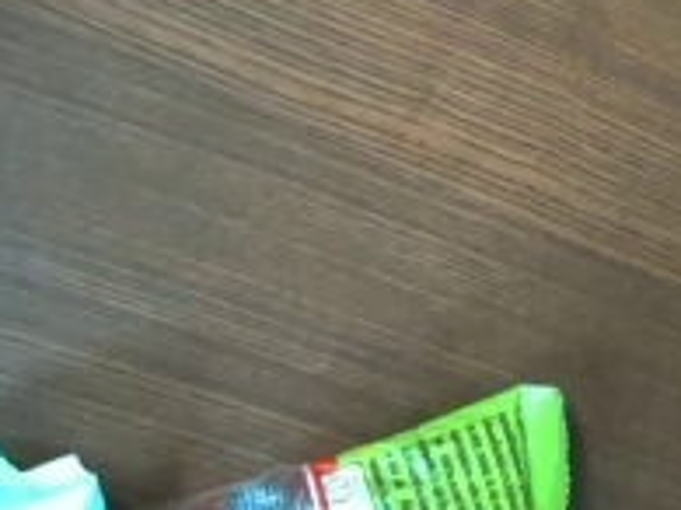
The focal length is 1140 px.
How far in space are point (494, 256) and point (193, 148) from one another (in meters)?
0.095

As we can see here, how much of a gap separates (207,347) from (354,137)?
0.247ft

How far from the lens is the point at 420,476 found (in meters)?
0.315

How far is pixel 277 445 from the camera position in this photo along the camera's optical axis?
33.9cm

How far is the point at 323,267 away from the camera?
339 mm

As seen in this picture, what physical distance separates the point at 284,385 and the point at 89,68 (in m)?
0.108

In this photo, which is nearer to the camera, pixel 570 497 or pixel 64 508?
pixel 64 508

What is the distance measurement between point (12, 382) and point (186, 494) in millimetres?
59

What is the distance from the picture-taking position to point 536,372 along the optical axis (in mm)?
346

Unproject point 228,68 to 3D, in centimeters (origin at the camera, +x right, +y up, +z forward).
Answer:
(-3.2, 5.5, 33.5)

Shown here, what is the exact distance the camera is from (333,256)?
1.113 ft

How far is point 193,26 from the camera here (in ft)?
1.095

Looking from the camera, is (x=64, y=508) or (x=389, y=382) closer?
(x=64, y=508)

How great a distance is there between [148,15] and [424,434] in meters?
0.144

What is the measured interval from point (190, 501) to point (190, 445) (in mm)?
16

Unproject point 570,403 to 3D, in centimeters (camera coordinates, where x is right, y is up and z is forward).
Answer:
(7.2, -4.6, 34.8)

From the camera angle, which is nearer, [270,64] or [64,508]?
[64,508]

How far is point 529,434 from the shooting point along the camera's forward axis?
1.042 ft

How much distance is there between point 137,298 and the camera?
1.095 feet

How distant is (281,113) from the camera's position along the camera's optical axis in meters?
0.337

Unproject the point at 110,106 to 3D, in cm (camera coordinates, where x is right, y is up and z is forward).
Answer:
(-6.6, 4.3, 33.2)
